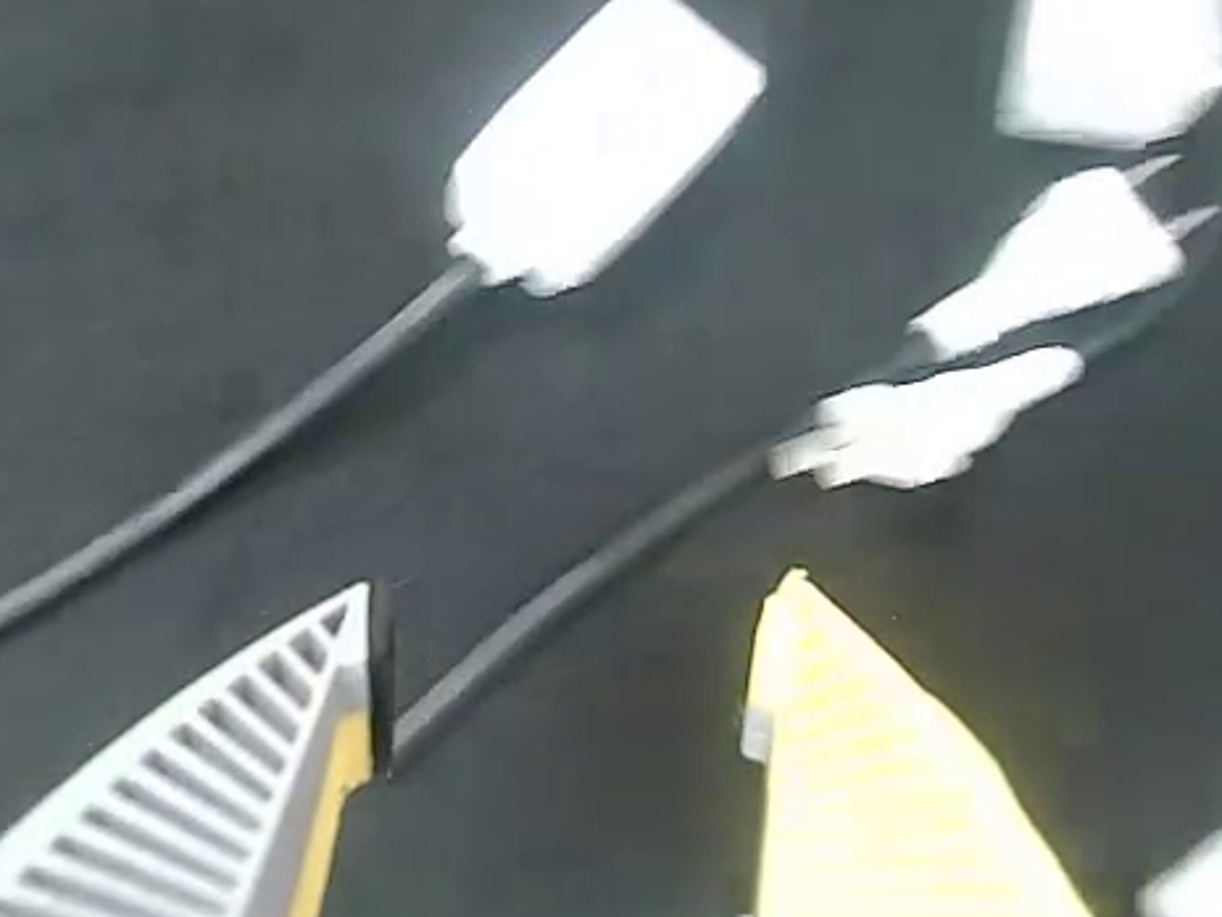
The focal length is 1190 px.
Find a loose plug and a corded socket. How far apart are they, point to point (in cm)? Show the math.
Loose plug: pixel (1065, 254), depth ≈ 22.3 cm
Corded socket: pixel (604, 135), depth ≈ 20.7 cm
Difference across the image ≈ 8.9 cm
Depth difference = 22.3 - 20.7 = 1.6 cm
Total distance = √(difference across the image² + depth difference²) = √(8.9² + 1.6²) = 9.0 cm
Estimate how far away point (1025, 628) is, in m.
0.21
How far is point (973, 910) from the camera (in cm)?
8.2
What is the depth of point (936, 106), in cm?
23.9
